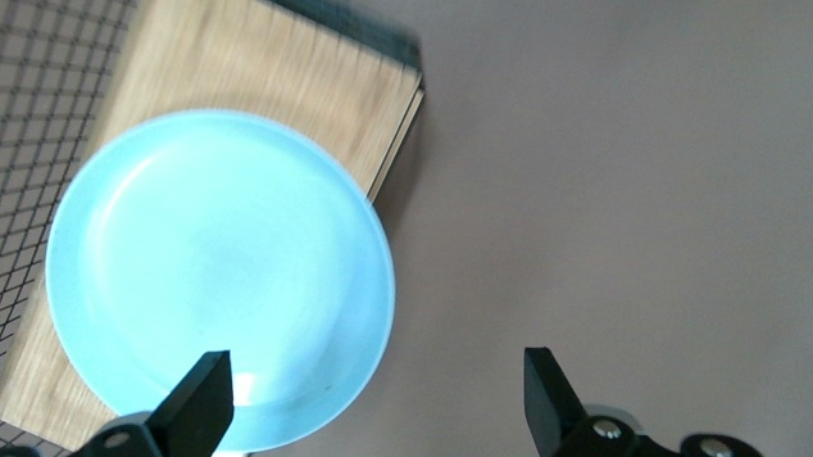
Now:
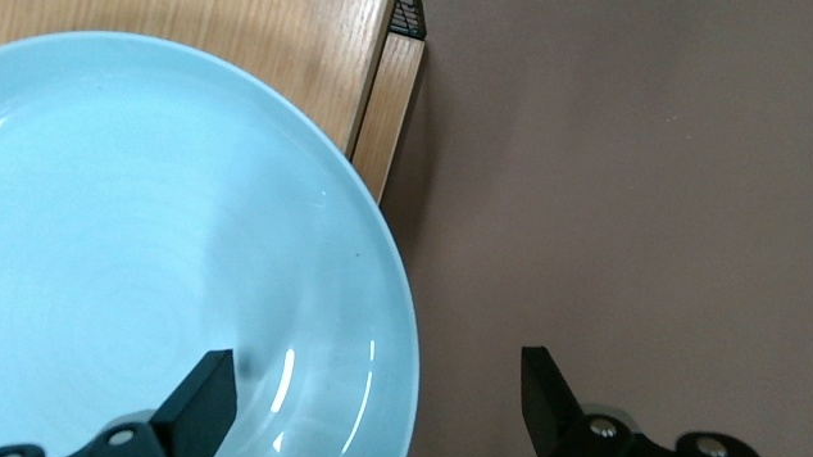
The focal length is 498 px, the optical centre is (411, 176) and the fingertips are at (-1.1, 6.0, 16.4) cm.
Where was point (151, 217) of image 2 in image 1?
[251, 213]
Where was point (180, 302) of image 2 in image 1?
[261, 262]
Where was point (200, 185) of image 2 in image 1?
[283, 200]
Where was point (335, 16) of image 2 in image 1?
[374, 115]
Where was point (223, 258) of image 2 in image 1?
[290, 245]
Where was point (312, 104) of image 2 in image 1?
[352, 163]
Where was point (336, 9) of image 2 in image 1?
[375, 111]
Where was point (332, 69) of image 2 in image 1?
[367, 145]
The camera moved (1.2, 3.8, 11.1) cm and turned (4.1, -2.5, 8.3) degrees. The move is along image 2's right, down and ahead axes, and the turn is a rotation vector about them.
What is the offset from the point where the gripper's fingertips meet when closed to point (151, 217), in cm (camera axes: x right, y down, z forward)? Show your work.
In image 1: (251, 213)
Lens distortion: small
Without the rotation = (251, 213) rotated by (-4.1, 2.5, -8.3) degrees = (283, 269)
Shift in x = 283 - 151 = 132 px
Pixels from centre = 283 - 411 = -128 px
Depth = (focal length * move right - pixels from centre * move ahead) / shift = (498 * 1.2 - (-128) * 11.1) / 132 = (597.6 - (-1420.8)) / 132 = 2018.4 / 132 = 15.3 cm
Right of the camera = (x - centre x) * depth / focal length = (151 - 411) * 15.3 / 498 = -8.0 cm
Down from the camera = (y - centre y) * depth / focal length = (217 - 176) * 15.3 / 498 = 1.3 cm
From the fingertips = (right, down, depth) - fingertips = (-8.0, 1.3, 15.3) - (-1.1, 6.0, 16.4) = (-6.9, -4.7, -1.1) cm
Between the fingers? no
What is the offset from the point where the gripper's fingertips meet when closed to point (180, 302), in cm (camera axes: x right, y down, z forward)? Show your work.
In image 1: (261, 262)
Lens distortion: small
Without the rotation = (261, 262) rotated by (-4.1, 2.5, -8.3) degrees = (299, 317)
Shift in x = 299 - 180 = 119 px
Pixels from centre = 299 - 411 = -112 px
Depth = (focal length * move right - pixels from centre * move ahead) / shift = (498 * 1.2 - (-112) * 11.1) / 119 = (597.6 - (-1243.2)) / 119 = 1840.8 / 119 = 15.5 cm
Right of the camera = (x - centre x) * depth / focal length = (180 - 411) * 15.5 / 498 = -7.2 cm
Down from the camera = (y - centre y) * depth / focal length = (302 - 176) * 15.5 / 498 = 3.9 cm
From the fingertips = (right, down, depth) - fingertips = (-7.2, 3.9, 15.5) - (-1.1, 6.0, 16.4) = (-6.1, -2.1, -0.9) cm
Between the fingers? no
